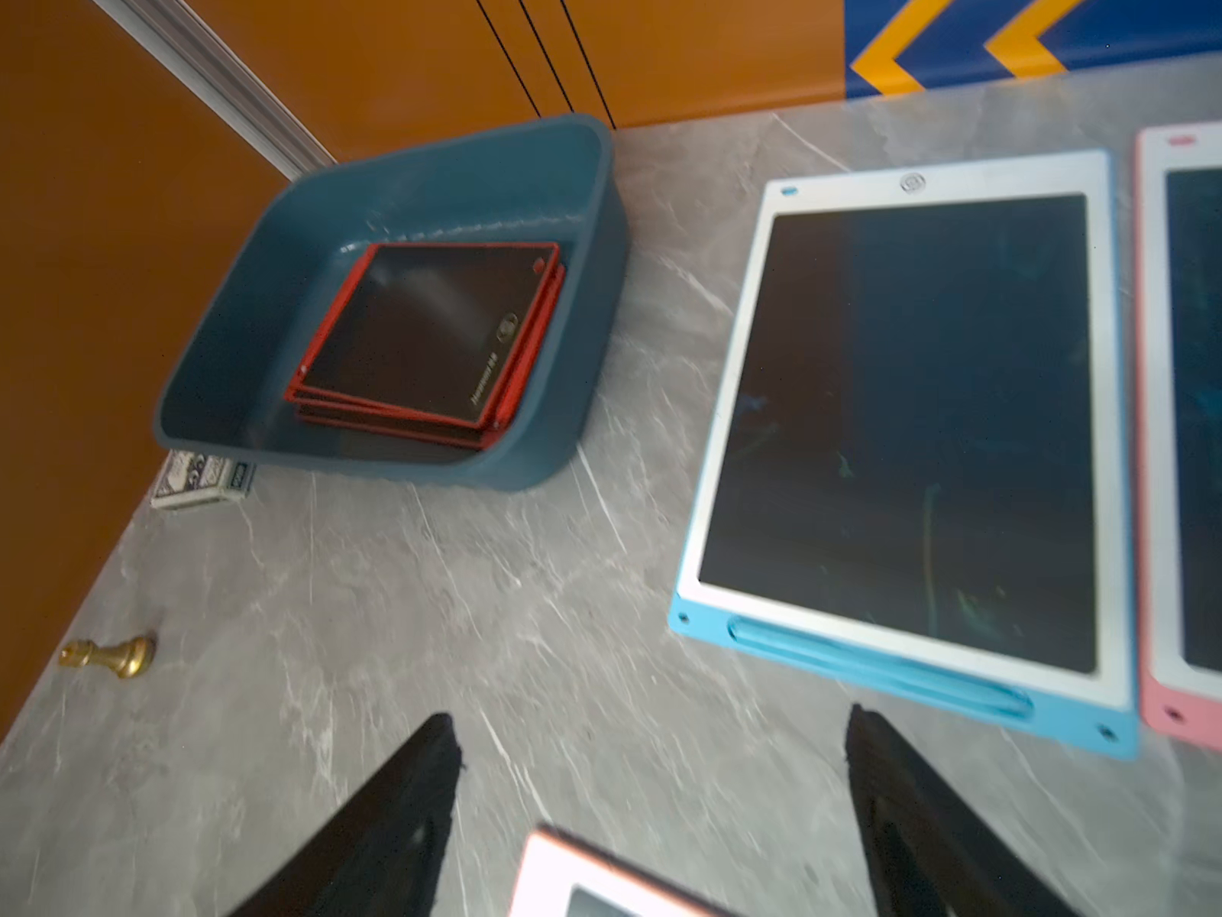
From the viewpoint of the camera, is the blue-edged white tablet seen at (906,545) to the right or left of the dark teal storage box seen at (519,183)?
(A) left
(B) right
B
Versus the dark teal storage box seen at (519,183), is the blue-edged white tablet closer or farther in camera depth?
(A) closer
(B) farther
A
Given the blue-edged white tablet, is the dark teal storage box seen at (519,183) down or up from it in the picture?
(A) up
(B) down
A
